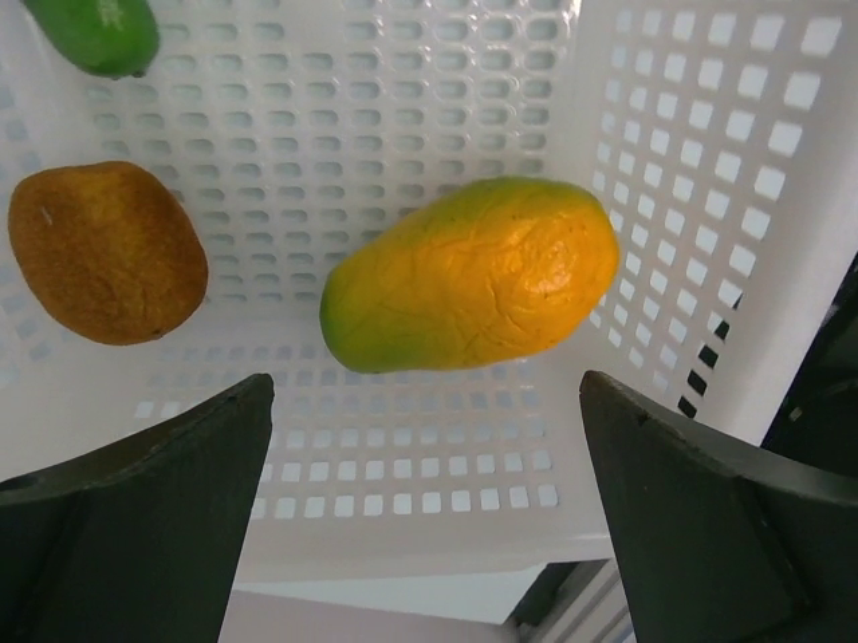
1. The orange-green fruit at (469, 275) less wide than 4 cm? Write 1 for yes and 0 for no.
0
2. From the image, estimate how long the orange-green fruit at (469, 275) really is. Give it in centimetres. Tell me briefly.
Probably 10.8 cm.
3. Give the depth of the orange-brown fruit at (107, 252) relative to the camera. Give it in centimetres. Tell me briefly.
Roughly 17.1 cm.
